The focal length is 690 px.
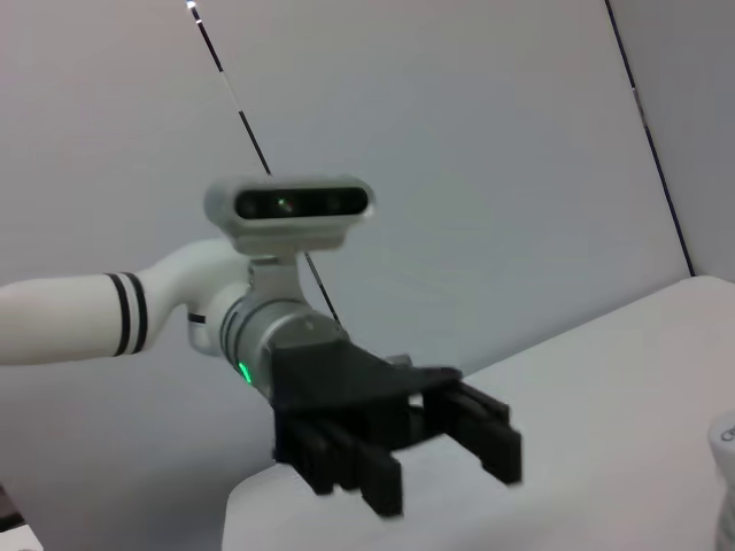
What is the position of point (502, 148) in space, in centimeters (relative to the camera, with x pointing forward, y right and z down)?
(73.7, 13.4, -13.6)

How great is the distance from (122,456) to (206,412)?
97mm

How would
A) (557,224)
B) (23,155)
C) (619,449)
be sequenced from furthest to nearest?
(557,224) > (23,155) > (619,449)

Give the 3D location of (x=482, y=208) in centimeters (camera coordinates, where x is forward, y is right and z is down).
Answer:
(74.9, 11.6, -7.4)

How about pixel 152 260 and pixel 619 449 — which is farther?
pixel 152 260

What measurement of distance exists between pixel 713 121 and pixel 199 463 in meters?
0.618

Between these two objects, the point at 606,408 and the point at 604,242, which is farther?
the point at 604,242

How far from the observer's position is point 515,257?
2.526ft

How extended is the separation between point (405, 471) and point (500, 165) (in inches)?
13.00

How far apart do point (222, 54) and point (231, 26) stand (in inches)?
1.05

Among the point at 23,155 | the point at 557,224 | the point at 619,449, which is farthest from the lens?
the point at 557,224

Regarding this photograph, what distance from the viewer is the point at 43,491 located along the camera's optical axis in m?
0.729

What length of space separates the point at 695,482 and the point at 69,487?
0.599 meters

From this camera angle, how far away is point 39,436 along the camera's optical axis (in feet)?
2.336

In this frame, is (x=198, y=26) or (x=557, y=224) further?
(x=557, y=224)

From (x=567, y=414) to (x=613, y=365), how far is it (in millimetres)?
88

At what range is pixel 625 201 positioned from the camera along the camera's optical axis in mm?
775

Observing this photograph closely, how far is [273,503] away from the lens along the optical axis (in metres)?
0.695

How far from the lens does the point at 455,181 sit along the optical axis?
737 mm

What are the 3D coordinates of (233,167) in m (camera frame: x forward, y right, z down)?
(0.691, -0.140, -0.109)

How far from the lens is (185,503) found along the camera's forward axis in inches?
29.78

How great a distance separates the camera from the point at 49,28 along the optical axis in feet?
2.071

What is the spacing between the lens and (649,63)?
0.706 meters
